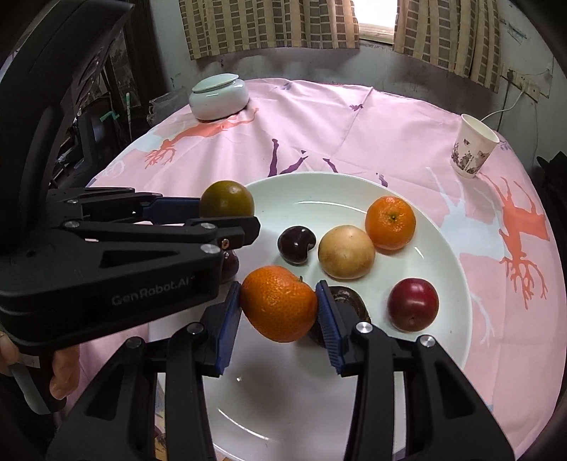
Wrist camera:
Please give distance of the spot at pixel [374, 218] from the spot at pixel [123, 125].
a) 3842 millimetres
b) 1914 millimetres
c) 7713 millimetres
b
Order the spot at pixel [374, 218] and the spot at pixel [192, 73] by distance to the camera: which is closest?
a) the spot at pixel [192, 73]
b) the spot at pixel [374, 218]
b
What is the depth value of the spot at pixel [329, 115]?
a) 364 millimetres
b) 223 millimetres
a
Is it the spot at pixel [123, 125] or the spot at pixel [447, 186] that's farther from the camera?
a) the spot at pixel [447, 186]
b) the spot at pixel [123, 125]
b
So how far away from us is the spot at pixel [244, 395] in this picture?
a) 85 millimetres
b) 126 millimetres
b
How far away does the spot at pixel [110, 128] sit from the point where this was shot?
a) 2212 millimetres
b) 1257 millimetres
b
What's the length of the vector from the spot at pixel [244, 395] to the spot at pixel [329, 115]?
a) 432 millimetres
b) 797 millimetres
a
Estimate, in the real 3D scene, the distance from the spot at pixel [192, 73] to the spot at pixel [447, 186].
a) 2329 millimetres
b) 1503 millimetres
b
